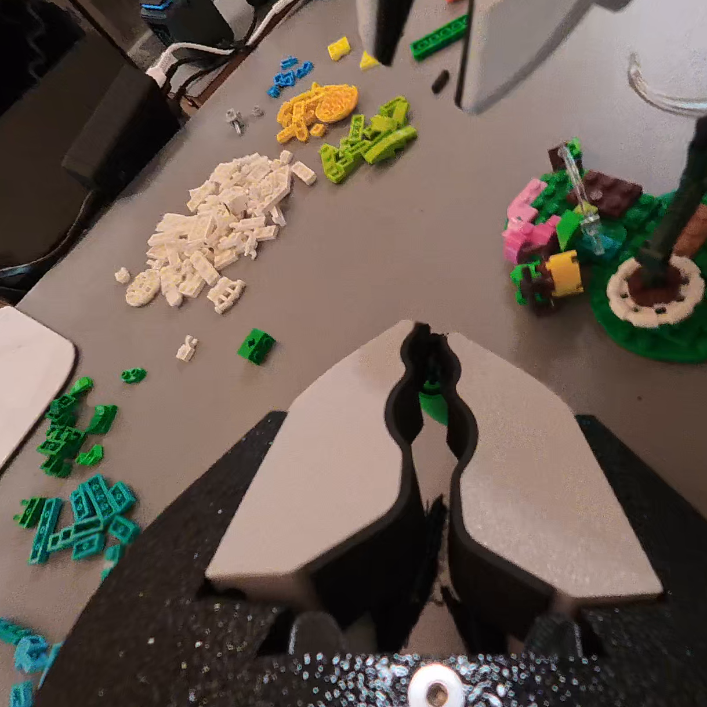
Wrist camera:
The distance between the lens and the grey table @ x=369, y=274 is 24.0 centimeters.
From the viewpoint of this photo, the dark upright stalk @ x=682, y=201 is 12.1 centimeters away.
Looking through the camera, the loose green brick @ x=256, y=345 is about 24.5 centimeters away.
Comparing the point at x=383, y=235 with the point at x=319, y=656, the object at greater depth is the point at x=383, y=235.
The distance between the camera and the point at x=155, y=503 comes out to 23.8 centimeters.
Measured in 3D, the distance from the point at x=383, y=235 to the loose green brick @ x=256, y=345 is 8.6 centimeters.
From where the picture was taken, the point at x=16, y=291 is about 49.5 centimeters away.
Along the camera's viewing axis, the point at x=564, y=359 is 16.3 centimeters out.
